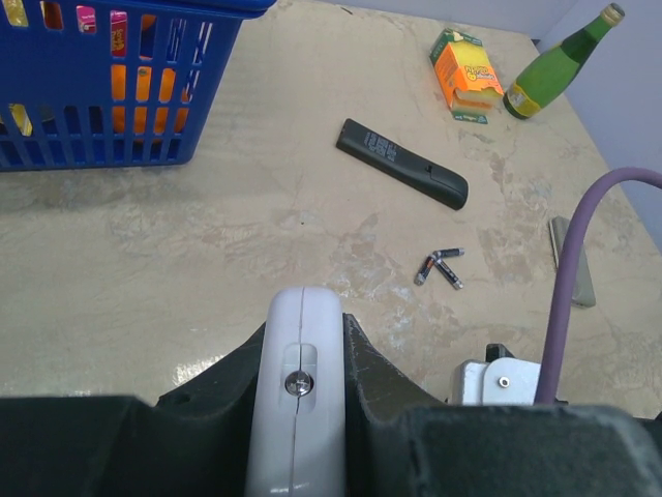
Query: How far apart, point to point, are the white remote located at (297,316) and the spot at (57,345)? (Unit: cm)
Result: I get 30.4 cm.
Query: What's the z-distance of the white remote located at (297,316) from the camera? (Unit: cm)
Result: Around 8.5 cm.
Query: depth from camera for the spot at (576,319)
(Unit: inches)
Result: Its depth is about 20.9 in.
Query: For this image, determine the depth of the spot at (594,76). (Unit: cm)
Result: About 76.3 cm from the camera.
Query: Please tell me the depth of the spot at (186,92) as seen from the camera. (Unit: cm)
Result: The spot at (186,92) sits about 31.8 cm away.
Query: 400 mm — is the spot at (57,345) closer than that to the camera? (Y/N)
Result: Y
